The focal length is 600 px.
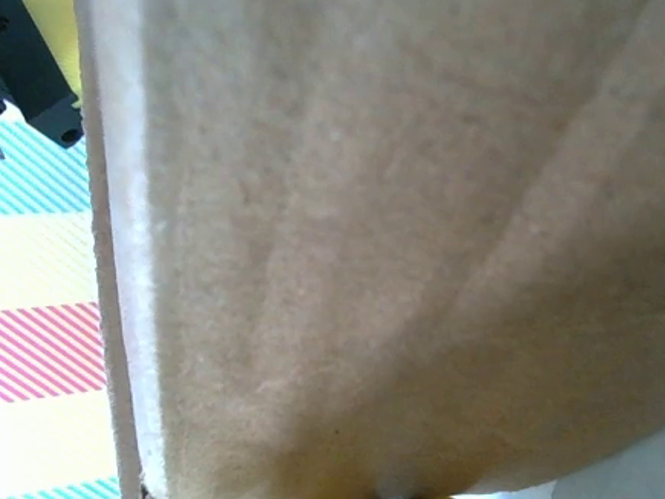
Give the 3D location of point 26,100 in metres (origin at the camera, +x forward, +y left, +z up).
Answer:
(0.184, 0.088, 0.043)

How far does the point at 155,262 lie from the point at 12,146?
0.61 metres

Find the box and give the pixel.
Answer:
[437,202]

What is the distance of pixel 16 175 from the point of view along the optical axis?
0.59m

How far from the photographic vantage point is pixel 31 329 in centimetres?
58.2

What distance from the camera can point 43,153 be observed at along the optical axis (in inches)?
23.52

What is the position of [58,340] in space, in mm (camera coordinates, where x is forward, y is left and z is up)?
(589, 259, -88)

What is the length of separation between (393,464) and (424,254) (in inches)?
1.45

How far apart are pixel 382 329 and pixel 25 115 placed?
0.17 metres

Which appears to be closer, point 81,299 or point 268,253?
point 268,253

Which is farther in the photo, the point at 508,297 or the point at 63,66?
the point at 63,66

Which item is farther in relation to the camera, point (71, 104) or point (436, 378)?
point (71, 104)

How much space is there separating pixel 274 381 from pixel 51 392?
59.5 cm

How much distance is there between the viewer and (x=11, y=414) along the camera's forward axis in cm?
57.0

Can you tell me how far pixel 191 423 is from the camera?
6.8cm

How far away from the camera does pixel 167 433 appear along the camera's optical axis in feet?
0.23

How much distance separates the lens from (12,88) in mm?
186

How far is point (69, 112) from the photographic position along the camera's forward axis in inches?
7.39
